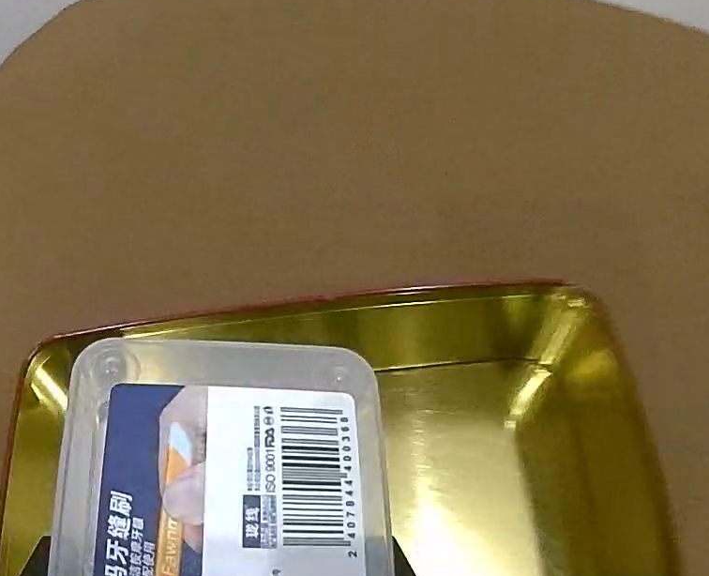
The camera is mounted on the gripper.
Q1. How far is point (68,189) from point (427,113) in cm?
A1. 20.2 cm

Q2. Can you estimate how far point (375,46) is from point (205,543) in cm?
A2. 35.1 cm

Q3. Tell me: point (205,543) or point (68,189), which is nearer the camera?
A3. point (205,543)

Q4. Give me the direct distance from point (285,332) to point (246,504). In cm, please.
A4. 8.1 cm

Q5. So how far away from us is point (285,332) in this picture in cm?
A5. 17.3 cm

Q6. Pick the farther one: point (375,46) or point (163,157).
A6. point (375,46)

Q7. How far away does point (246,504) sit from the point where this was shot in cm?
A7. 9.6 cm

